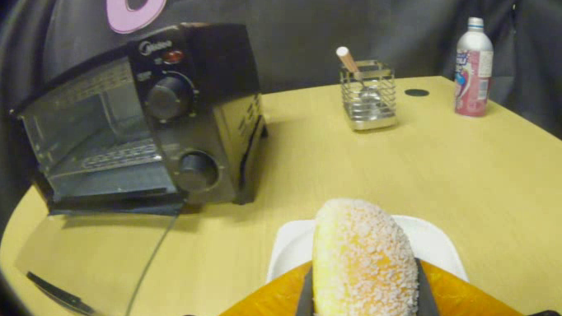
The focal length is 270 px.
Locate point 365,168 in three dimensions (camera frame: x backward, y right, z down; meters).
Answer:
(-0.308, 0.099, 0.014)

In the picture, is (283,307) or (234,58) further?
(234,58)

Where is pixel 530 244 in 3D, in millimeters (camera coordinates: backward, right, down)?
(-147, 207, 92)

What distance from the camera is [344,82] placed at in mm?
379

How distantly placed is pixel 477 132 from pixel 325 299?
394 millimetres

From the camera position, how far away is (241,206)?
282 mm

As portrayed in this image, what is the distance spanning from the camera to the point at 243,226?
0.256 m

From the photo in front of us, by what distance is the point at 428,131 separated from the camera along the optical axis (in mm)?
365

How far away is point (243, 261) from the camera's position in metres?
0.219

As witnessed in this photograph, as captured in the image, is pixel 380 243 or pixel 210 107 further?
pixel 210 107

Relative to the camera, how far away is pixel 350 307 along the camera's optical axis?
0.300 ft

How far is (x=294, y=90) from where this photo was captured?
66.7 cm

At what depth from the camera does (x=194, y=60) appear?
0.632ft

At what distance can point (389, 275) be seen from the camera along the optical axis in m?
0.099

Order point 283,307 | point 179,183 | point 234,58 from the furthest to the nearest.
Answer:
point 234,58, point 179,183, point 283,307

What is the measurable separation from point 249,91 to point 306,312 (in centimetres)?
32.5

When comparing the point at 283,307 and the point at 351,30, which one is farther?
the point at 351,30

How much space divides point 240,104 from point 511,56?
2.758 feet

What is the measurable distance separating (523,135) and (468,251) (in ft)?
1.001

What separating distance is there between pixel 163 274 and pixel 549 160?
49.6cm

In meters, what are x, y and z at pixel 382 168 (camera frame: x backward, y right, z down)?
(-0.302, 0.119, 0.014)

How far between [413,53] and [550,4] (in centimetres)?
46.3

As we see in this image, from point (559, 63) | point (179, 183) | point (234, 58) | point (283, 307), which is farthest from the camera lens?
point (559, 63)
